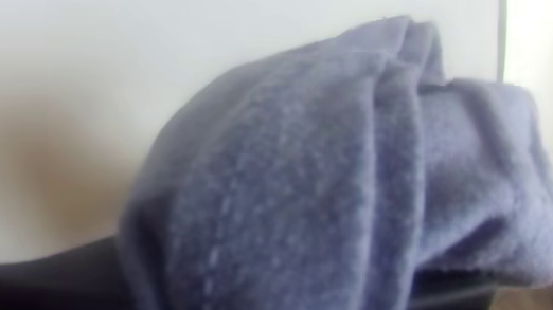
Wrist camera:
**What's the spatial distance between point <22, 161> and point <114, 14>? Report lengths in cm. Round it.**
21 cm

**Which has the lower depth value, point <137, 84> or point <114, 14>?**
Point <114, 14>

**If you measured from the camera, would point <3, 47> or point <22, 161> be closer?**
Point <3, 47>

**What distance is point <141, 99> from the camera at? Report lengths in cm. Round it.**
37 cm

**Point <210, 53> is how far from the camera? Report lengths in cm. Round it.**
37 cm

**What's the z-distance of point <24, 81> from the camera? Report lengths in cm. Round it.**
31 cm

